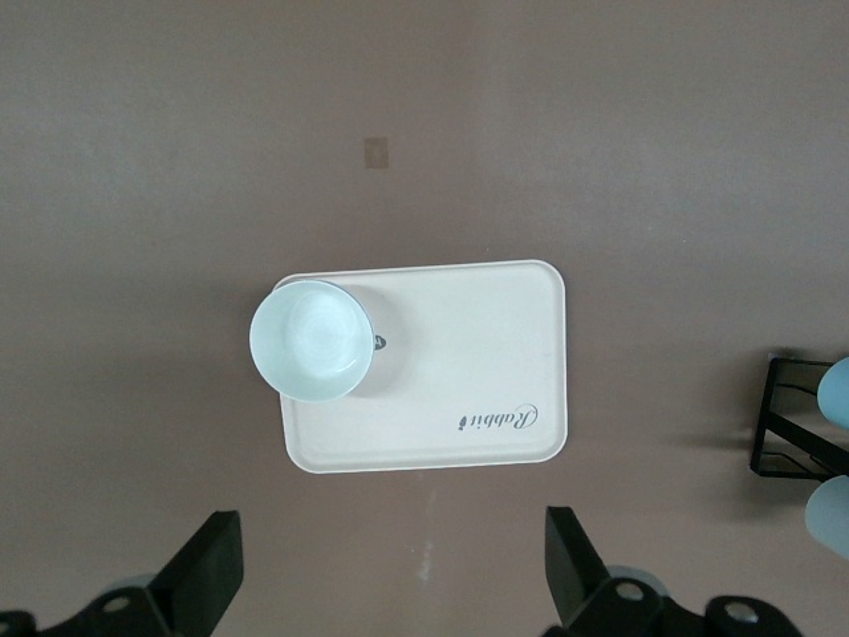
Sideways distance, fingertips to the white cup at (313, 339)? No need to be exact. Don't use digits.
Left by eleven centimetres
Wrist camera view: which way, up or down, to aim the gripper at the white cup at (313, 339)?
Up
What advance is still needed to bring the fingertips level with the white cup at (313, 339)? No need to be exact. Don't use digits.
Thirty-eight centimetres
